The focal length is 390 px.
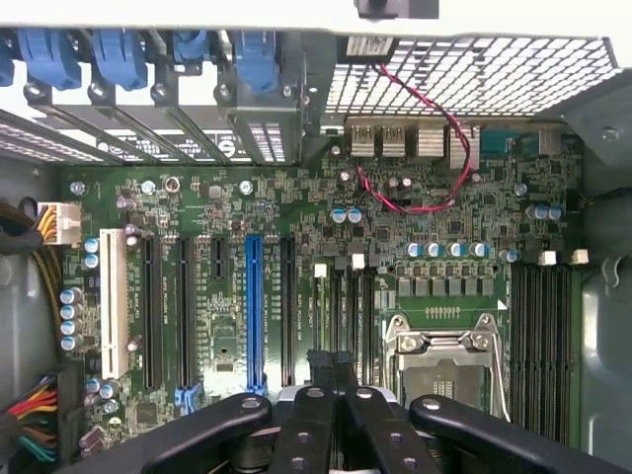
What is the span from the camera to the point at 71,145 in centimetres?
18.3

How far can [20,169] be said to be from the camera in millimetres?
207

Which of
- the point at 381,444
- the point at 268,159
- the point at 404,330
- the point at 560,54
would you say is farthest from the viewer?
the point at 404,330

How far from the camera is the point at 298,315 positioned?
239 mm

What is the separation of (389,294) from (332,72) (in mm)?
141

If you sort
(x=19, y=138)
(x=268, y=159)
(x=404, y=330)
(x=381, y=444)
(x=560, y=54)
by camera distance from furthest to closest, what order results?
(x=404, y=330), (x=268, y=159), (x=19, y=138), (x=560, y=54), (x=381, y=444)

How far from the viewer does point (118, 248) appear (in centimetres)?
22.2

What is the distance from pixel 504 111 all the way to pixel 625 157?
6.0cm

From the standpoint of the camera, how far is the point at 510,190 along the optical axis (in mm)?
244

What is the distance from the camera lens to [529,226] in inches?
9.62

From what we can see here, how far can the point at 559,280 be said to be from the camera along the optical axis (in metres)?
0.242

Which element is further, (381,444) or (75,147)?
(75,147)

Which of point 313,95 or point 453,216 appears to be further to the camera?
point 453,216

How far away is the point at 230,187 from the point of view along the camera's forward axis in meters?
0.236

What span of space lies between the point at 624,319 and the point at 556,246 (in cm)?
5.3

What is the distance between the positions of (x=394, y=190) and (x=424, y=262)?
4.8 centimetres

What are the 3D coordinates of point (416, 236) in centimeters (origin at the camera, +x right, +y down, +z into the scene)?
(6.3, -0.3, 24.1)

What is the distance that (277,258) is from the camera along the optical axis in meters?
0.238

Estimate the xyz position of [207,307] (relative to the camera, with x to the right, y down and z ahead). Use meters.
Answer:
(-0.065, 0.040, 0.236)

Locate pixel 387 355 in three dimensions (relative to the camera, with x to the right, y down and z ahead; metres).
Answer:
(0.045, 0.070, 0.239)

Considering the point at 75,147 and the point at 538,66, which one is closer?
the point at 538,66

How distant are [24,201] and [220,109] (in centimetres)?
15.4

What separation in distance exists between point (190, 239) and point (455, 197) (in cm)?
16.4
